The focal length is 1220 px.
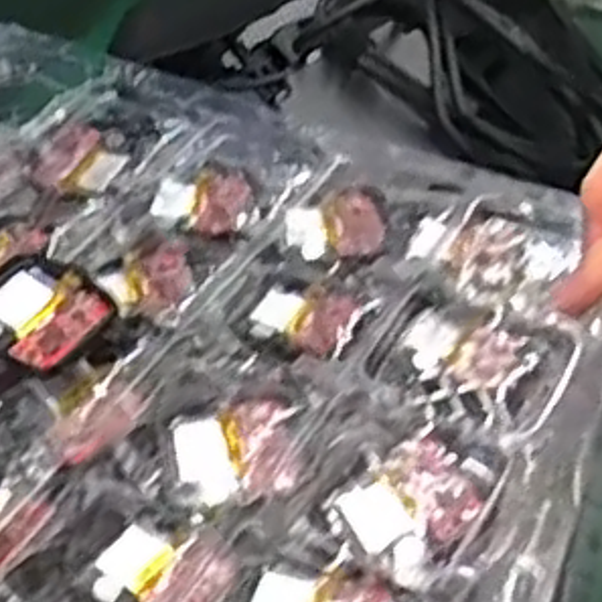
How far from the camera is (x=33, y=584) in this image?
325 millimetres

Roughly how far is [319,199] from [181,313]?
0.081 m

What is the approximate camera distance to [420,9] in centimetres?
57.2

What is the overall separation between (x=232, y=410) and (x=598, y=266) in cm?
11.7

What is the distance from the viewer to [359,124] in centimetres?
56.5

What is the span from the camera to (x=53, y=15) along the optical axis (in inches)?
59.75

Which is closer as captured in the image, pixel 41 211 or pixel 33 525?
pixel 33 525

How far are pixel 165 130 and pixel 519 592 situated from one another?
0.221 metres

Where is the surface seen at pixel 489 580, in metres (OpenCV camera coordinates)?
(0.050, 0.073, 0.329)

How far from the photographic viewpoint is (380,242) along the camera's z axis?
16.53 inches

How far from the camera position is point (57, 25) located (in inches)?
60.17

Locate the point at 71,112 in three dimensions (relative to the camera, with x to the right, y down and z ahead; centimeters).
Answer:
(-9.0, -7.4, 47.5)

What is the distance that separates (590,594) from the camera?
457 millimetres

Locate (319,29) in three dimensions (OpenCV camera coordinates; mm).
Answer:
(8, -124, 549)

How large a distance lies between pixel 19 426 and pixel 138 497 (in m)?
0.051

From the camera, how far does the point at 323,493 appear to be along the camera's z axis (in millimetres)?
336

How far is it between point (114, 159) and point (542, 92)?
245 millimetres

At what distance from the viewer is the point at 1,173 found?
18.88 inches

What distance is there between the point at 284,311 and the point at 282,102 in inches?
7.12
